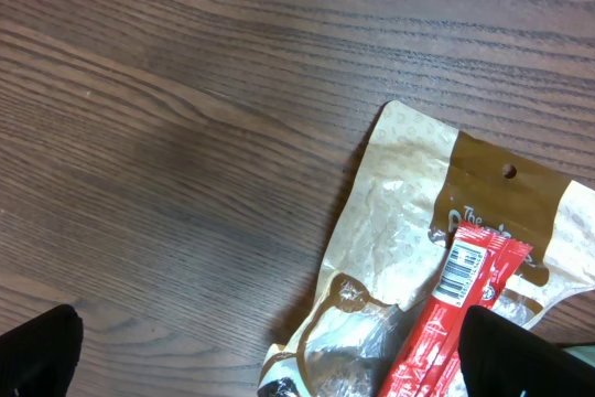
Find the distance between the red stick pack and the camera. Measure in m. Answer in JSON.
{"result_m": 0.175}
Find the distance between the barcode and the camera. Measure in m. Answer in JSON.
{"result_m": 0.177}
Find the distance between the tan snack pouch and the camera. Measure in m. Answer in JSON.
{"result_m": 0.193}
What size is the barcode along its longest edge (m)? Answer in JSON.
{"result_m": 0.032}
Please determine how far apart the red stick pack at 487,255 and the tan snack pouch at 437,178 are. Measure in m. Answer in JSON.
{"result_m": 0.046}
